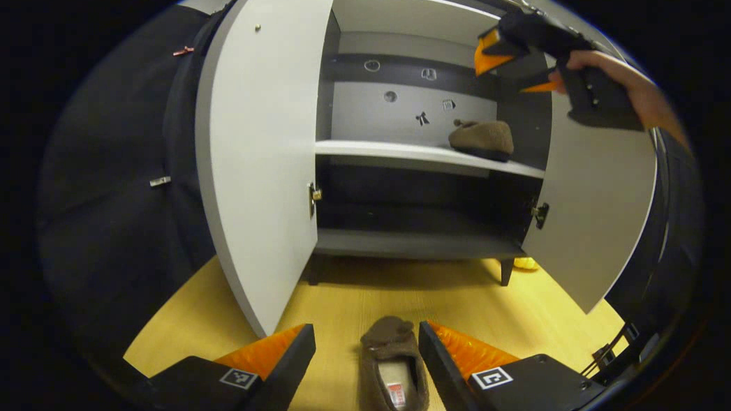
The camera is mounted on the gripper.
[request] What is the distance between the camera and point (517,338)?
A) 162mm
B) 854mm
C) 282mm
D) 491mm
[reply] C)
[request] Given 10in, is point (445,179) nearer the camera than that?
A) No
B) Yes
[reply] A)
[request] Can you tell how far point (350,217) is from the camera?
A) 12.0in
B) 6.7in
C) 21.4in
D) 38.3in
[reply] C)
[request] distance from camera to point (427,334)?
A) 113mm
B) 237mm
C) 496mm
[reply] A)
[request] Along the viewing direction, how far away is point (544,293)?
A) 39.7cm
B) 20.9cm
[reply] A)
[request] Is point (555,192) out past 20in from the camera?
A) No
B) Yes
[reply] A)
